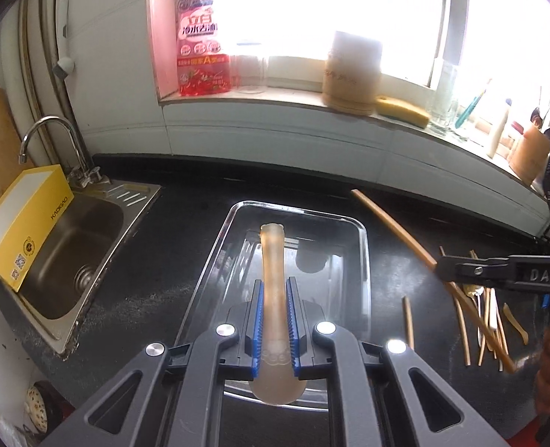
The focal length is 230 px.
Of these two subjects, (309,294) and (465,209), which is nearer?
(309,294)

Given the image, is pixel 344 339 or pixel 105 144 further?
pixel 105 144

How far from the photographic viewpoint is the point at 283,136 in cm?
40.0

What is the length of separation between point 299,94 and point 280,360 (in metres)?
0.422

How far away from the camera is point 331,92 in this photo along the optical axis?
32.2 cm

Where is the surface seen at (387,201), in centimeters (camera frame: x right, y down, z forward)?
(23.1, -4.7, 43.0)

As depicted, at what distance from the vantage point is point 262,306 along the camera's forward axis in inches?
4.06

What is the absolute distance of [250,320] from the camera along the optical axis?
8.7cm

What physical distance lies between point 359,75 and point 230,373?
0.383 meters

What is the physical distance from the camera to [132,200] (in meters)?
0.419

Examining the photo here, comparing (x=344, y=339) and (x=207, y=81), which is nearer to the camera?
(x=344, y=339)

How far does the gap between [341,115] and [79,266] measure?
0.545 m

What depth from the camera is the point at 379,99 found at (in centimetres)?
33.4

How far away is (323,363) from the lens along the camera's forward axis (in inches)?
2.59

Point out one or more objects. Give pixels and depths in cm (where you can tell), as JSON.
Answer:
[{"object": "steel sink", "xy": [74, 248]}, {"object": "wooden spoon", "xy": [273, 270], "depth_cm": 13.7}, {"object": "yellow box", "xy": [22, 226]}, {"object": "clear plastic tray", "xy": [360, 270]}, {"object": "chopstick", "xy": [394, 226]}, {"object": "windowsill", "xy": [308, 103], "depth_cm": 34.9}]

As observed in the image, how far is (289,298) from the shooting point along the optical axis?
0.351 feet

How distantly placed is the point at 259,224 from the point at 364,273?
7.18 inches

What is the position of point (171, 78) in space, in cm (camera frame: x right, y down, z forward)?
(-20.8, -29.6, 35.9)
